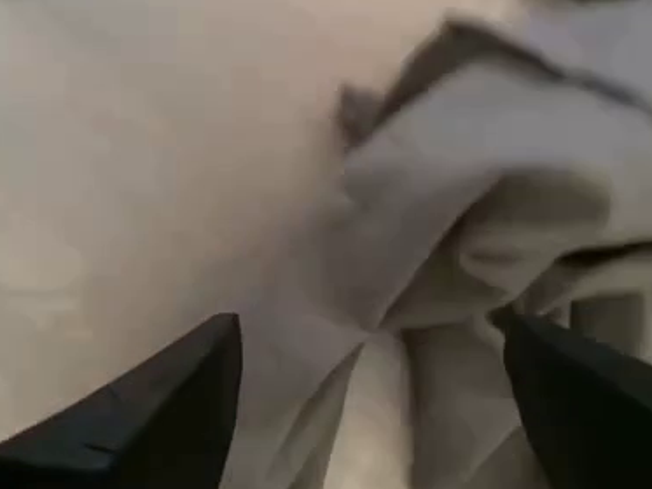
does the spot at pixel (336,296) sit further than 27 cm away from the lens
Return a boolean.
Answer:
false
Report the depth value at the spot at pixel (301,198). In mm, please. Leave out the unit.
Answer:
192
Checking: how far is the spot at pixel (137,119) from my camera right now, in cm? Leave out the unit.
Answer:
18.0
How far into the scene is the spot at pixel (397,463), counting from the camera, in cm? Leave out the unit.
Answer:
19.5
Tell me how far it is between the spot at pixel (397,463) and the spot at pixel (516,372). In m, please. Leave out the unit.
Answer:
0.108
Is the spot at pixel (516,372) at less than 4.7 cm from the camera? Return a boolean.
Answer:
false
